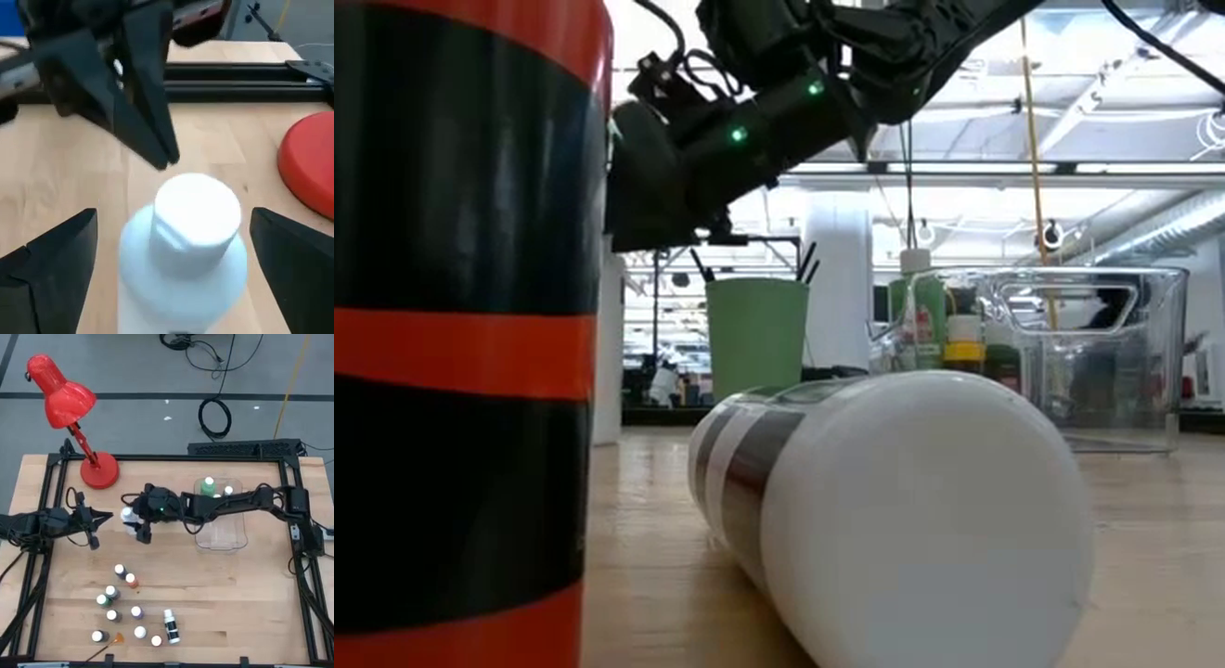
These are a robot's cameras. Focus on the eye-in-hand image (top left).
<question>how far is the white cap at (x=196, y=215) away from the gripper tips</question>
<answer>about 0.8 in</answer>
